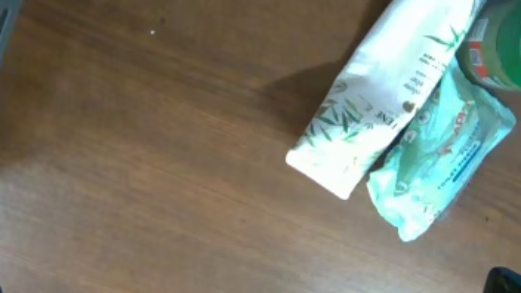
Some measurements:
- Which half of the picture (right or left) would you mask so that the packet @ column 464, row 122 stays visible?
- Left.
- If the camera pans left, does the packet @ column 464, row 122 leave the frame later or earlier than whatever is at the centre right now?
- Earlier.
